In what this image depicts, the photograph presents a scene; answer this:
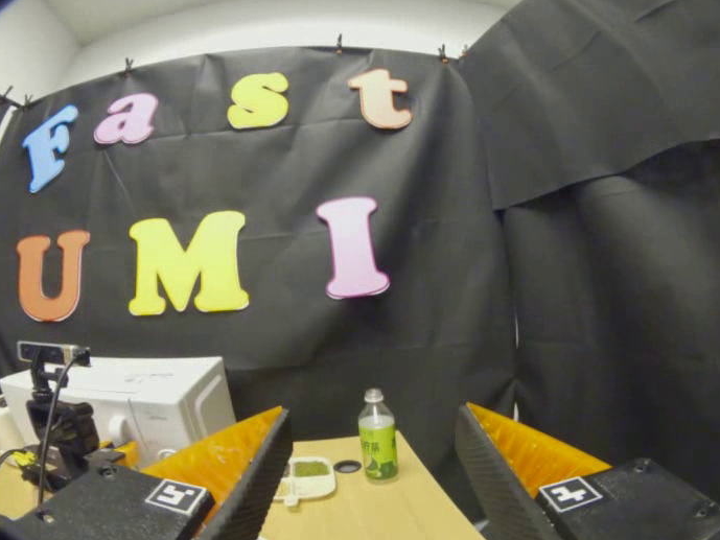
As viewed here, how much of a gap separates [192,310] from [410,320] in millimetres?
548

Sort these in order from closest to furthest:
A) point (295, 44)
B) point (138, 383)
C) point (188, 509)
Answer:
point (188, 509)
point (138, 383)
point (295, 44)

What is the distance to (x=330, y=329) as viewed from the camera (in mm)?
786

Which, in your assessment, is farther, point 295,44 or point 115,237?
point 295,44

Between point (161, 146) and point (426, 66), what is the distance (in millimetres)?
921

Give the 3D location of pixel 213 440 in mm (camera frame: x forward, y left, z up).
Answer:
(102, 56, -72)

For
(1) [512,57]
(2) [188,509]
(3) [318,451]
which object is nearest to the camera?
(2) [188,509]

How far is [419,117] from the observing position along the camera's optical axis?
90.8 centimetres

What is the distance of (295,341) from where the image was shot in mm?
764

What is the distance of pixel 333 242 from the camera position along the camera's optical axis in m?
0.823

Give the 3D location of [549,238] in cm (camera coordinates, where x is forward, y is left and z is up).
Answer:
(69.0, -44.0, 8.6)

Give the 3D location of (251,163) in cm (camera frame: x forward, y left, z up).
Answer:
(83.0, 29.2, 32.8)

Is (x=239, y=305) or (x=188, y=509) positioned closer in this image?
(x=188, y=509)

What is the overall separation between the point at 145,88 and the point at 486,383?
4.898ft

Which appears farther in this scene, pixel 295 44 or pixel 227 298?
pixel 295 44

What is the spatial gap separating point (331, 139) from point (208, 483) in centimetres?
92.9

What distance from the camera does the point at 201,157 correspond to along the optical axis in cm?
80.4

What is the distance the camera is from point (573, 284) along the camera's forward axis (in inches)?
24.64

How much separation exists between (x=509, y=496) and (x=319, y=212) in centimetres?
81.2

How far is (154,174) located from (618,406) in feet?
4.246

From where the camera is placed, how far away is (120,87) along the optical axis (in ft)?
2.481

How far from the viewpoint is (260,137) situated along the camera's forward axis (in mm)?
842

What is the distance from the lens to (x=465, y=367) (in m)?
0.823
